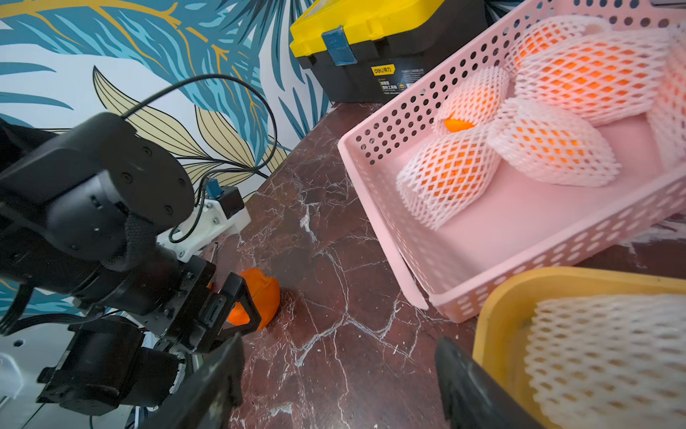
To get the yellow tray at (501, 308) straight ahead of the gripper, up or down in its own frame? Down
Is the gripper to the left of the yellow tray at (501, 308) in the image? Yes
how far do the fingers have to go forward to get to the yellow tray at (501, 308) 5.8 cm
